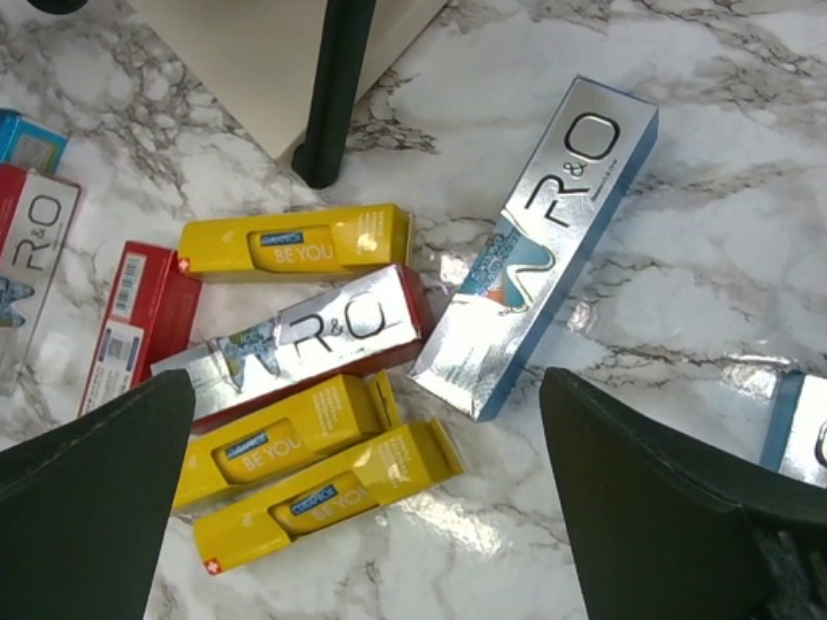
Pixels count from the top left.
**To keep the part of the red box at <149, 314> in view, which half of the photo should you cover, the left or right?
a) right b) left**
a

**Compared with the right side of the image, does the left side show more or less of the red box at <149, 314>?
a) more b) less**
a

